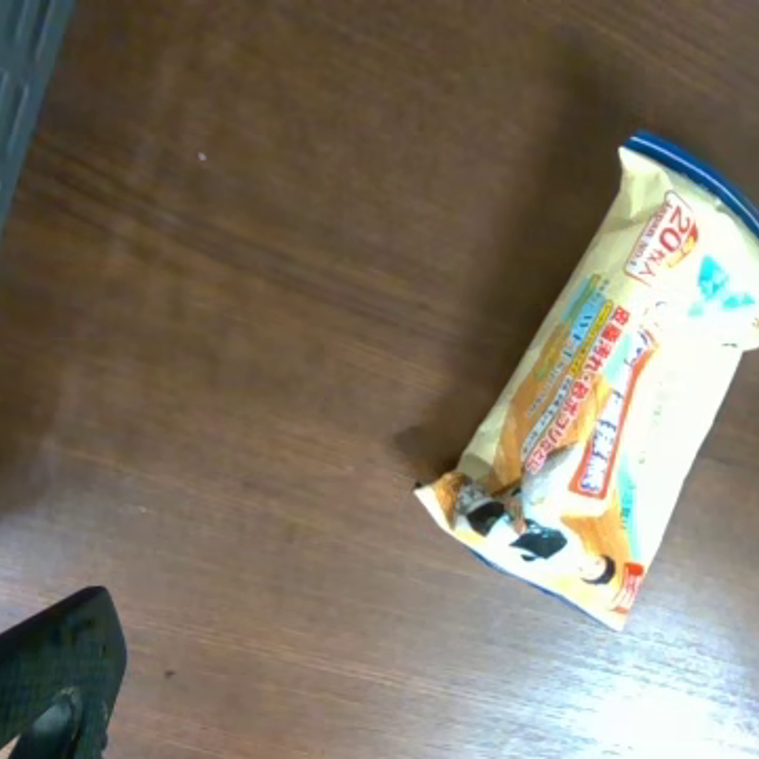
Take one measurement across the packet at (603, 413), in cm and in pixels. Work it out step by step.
Real size ≈ 19.8 cm
Edges: (501, 568), (745, 201)
Size in pixels = √((745 - 501)² + (568 - 201)²) = 441 px
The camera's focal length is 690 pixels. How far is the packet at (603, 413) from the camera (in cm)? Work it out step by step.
Distance = focal length × real size / size in pixels = 690 × 19.8 / 441 = 31.0 cm
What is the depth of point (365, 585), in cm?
34.7
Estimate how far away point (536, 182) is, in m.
0.329
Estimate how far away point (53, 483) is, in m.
0.314
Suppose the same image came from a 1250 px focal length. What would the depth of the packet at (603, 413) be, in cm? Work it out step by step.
Distance = focal length × real size / size in pixels = 1250 × 19.8 / 441 = 56.1 cm
